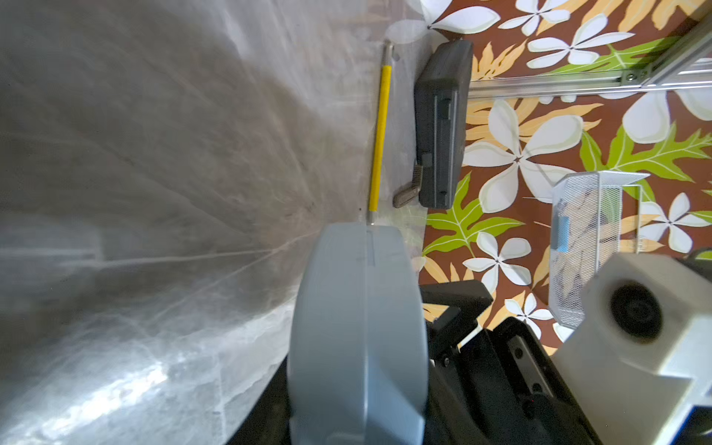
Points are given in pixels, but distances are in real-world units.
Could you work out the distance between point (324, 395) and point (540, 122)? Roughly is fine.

73 cm

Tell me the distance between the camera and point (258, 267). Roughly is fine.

14 cm

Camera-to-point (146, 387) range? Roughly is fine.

10 cm

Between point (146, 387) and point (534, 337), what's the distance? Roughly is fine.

20 cm

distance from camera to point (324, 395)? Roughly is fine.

7 cm

